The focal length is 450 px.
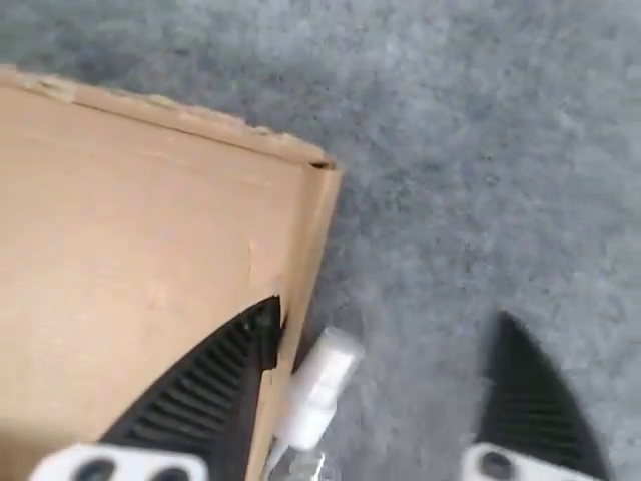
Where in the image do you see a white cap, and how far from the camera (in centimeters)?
(318, 381), 16.4 centimeters

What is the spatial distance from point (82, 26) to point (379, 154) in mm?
110

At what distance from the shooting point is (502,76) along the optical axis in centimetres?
16.6

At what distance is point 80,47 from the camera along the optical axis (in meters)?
0.154

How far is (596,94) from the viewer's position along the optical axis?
0.168 m

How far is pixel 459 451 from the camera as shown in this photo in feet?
0.592

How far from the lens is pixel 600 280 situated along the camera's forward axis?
0.575 ft

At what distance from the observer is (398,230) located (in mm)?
168

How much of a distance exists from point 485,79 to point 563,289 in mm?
85

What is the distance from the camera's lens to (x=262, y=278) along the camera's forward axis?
6.50 inches

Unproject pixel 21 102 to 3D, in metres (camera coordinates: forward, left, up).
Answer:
(0.152, 0.104, 0.047)

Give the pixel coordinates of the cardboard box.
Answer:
(311,242)

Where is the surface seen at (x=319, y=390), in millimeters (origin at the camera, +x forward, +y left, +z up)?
(164, 4, -54)

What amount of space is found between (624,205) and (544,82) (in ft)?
0.185

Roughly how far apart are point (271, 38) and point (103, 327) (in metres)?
0.119

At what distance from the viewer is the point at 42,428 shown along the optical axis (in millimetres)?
168
